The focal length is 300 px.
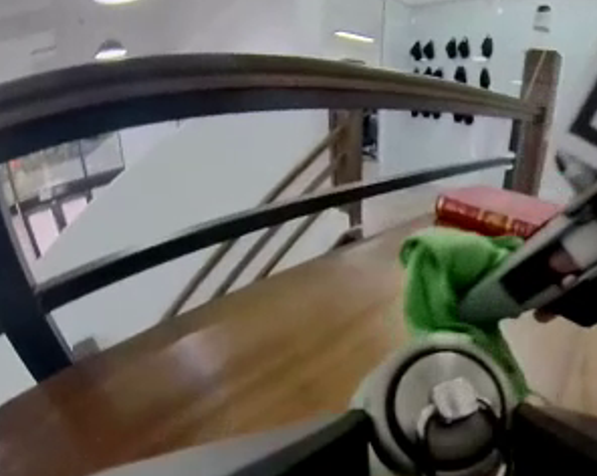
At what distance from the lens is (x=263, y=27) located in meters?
2.88

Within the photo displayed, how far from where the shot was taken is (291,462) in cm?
5.7

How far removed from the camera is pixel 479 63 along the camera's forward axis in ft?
8.86

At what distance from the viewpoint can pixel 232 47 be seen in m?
3.25

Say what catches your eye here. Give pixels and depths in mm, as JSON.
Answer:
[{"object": "small drink container", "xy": [436, 428], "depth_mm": 71}]

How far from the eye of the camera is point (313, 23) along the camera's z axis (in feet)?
9.11

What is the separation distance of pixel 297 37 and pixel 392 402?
326.9 centimetres

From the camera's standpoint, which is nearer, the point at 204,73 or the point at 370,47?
the point at 204,73

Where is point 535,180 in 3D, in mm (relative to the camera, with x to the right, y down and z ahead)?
(1055, -302, 1098)

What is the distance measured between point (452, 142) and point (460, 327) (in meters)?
3.74

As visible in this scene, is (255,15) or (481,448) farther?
(255,15)

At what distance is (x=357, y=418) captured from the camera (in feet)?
0.27

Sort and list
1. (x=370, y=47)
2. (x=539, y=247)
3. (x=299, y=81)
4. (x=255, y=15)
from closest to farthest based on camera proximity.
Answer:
1. (x=539, y=247)
2. (x=299, y=81)
3. (x=255, y=15)
4. (x=370, y=47)

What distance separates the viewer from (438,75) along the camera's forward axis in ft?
10.39

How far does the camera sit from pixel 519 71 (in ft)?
7.75

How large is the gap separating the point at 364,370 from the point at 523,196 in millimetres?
533

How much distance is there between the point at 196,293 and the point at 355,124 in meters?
1.54

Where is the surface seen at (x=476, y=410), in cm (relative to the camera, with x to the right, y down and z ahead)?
(4.7, 5.0, 6.7)
